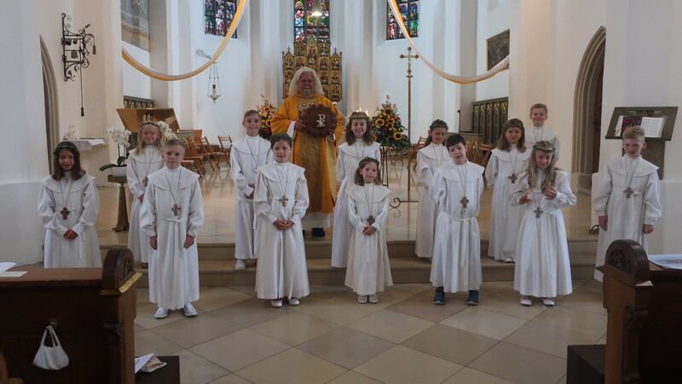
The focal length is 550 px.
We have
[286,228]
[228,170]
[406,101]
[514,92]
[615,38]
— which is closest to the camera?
[286,228]

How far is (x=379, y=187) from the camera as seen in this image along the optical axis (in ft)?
17.6

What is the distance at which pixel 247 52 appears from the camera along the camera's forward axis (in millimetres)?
21750

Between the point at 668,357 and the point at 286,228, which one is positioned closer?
the point at 668,357

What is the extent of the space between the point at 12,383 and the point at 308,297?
3469mm

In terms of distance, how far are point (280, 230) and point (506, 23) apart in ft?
40.7

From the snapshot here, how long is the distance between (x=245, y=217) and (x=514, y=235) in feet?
9.83

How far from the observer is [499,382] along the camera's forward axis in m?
3.58

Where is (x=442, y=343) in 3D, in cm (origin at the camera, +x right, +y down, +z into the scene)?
(79, 119, 428)

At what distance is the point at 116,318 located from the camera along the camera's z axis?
2.47 meters

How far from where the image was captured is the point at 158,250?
4734 millimetres

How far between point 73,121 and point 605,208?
10314mm

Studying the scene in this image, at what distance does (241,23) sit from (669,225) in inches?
740

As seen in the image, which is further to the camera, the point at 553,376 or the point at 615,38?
the point at 615,38

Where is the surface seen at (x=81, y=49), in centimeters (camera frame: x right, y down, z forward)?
(-528, -290, 1109)

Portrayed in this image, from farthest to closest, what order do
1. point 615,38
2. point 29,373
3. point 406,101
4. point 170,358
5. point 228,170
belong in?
point 406,101 > point 228,170 > point 615,38 > point 170,358 > point 29,373

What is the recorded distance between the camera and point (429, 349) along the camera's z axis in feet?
13.6

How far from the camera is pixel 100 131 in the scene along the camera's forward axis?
39.1 feet

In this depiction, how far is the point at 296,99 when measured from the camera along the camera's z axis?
650cm

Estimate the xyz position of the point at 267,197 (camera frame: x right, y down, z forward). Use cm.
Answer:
(-69, 5, 512)

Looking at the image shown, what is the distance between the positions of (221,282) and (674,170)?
507 cm

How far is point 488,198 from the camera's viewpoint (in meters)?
10.4

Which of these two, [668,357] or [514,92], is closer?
[668,357]
